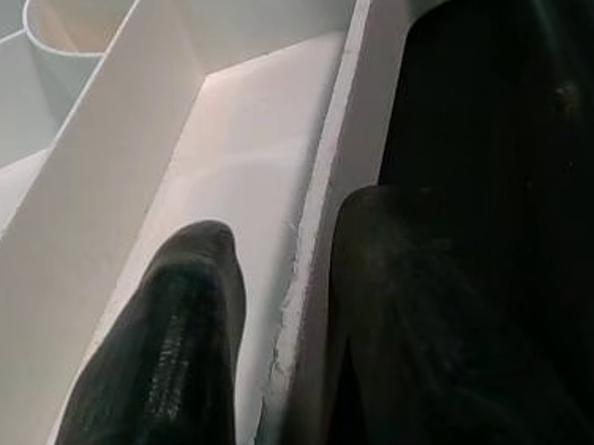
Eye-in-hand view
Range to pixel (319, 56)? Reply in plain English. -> From the viewpoint of this photo, pixel (319, 56) is 7.4 in away.
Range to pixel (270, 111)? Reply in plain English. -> From the viewpoint of this photo, pixel (270, 111) is 7.1 in away.
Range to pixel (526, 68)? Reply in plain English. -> From the viewpoint of this photo, pixel (526, 68) is 6.2 in away.
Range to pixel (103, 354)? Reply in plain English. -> From the viewpoint of this photo, pixel (103, 354) is 2.7 in away.
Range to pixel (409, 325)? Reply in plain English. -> From the viewpoint of this photo, pixel (409, 325) is 2.7 in away.
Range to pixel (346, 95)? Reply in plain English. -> From the viewpoint of this photo, pixel (346, 95) is 4.4 in away.
